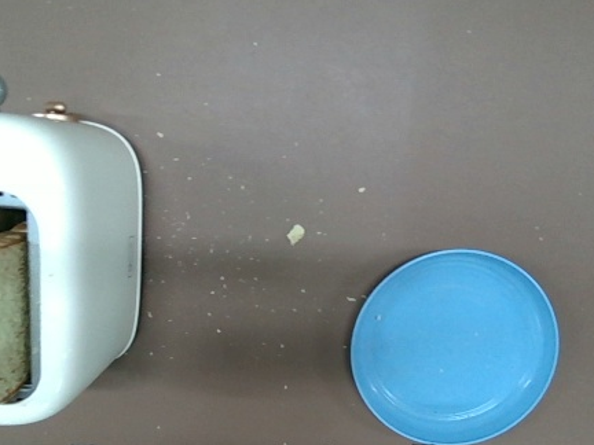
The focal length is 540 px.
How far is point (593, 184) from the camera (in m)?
0.50
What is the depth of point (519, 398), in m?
0.53
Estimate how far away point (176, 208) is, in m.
0.51
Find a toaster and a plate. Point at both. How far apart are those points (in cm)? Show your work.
Toaster: pixel (54, 170), depth ~ 35.1 cm
Plate: pixel (457, 333), depth ~ 52.6 cm
Difference across the image ~ 34.7 cm
Depth difference = 52.6 - 35.1 = 17.5 cm
Straight-line distance = sqrt(difference across the image**2 + depth difference**2) = sqrt(34.7**2 + 17.5**2) = 38.9 cm
